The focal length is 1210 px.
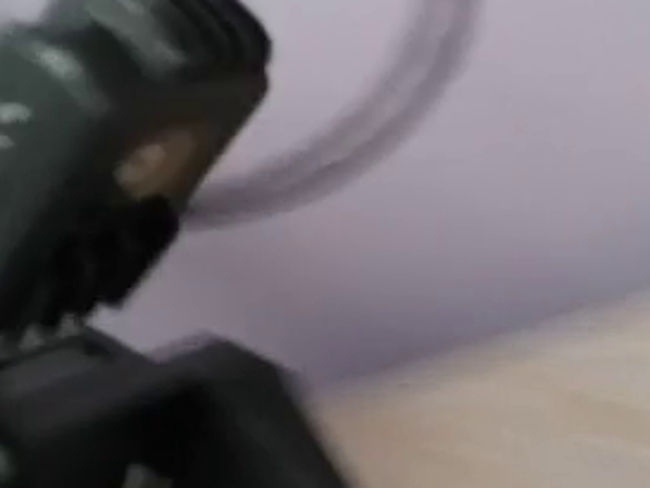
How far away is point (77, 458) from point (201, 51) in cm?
8.1

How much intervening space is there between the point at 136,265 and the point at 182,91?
3.8cm

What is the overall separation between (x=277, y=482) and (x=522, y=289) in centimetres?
54.0

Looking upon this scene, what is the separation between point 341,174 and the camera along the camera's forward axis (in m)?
0.703

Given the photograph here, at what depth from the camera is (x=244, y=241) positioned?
28.19 inches

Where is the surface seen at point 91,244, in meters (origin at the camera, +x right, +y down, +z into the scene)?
(-0.032, 0.000, 0.166)

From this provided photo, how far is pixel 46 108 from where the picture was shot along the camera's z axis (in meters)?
0.151

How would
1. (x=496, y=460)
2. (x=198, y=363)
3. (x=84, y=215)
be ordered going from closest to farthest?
(x=84, y=215) → (x=198, y=363) → (x=496, y=460)

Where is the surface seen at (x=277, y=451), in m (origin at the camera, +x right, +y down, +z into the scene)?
(-0.009, 0.038, 0.222)

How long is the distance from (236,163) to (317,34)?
8.9 cm

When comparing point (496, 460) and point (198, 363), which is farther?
point (496, 460)

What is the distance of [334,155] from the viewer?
0.696 m

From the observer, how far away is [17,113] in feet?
0.505

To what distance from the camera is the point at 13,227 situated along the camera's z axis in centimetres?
15.9

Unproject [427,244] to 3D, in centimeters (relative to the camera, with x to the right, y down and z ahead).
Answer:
(6.1, 0.0, 72.7)

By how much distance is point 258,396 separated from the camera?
0.226 m

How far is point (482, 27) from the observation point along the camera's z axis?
0.669 m

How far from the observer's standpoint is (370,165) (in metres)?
0.701

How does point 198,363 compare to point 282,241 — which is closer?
point 198,363

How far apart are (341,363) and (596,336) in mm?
165

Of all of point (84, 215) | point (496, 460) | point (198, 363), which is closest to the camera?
point (84, 215)

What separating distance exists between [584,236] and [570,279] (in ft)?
0.099

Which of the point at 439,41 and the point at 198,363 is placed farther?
the point at 439,41
